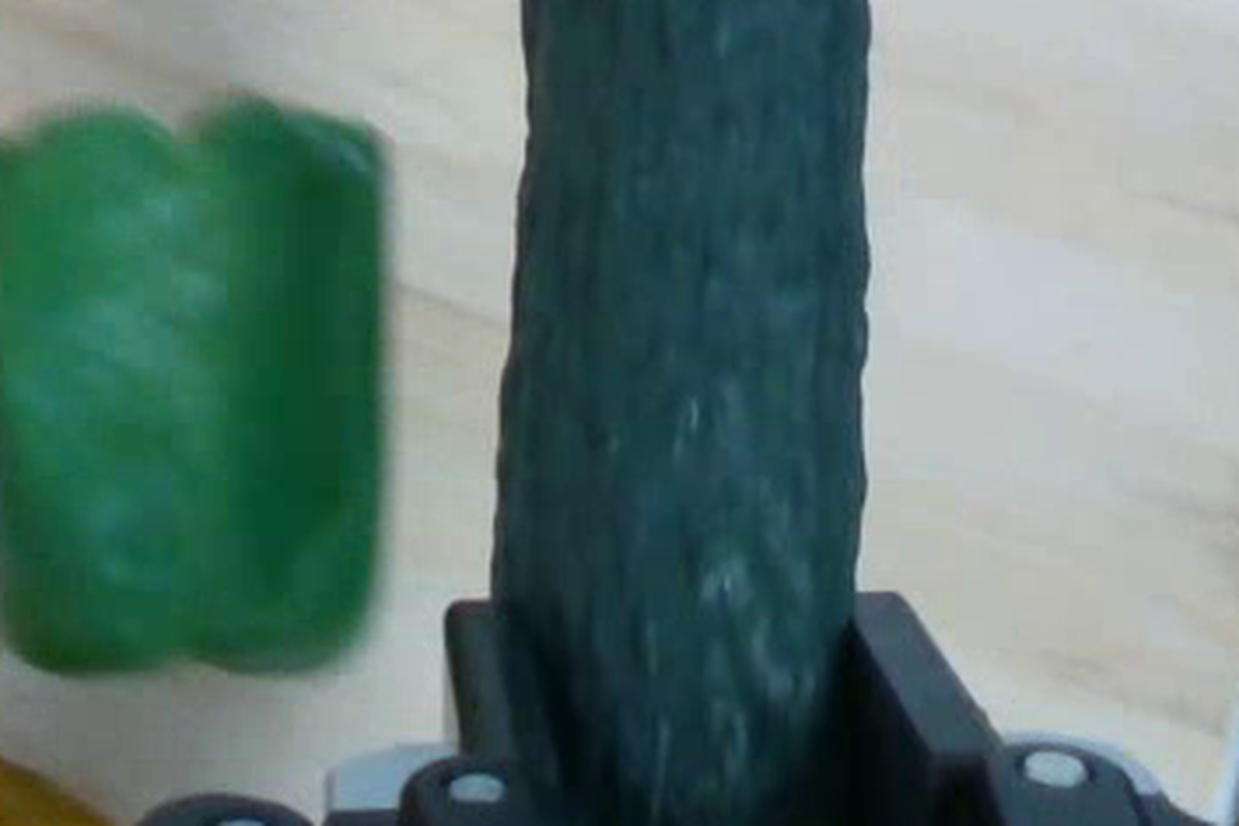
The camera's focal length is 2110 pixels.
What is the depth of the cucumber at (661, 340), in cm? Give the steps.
Real size ≈ 3.1 cm
Edges: (511, 341), (865, 340)
Apparent size = √((865 - 511)² + (341 - 340)²) = 354 px
Depth = focal length × real size / apparent size = 2110 × 3.1 / 354 = 18.5 cm
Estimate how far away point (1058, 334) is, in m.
0.367
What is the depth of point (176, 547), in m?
0.280
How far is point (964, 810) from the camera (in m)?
0.155
